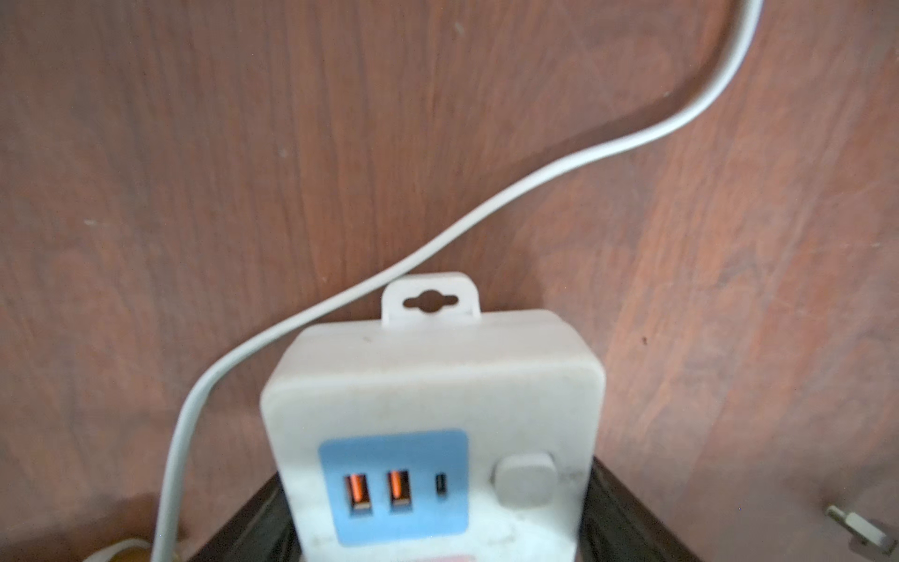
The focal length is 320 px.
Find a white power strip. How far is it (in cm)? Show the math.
Pixel: (432, 418)
Edges: (263, 417), (598, 417)
Size in the image = 598 - 263 = 335 px
Real size: about 7.5 cm
Distance = focal length * real size / size in the image = 320 * 7.5 / 335 = 7.2 cm
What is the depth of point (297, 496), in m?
0.073
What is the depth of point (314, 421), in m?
0.068
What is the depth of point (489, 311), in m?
0.091
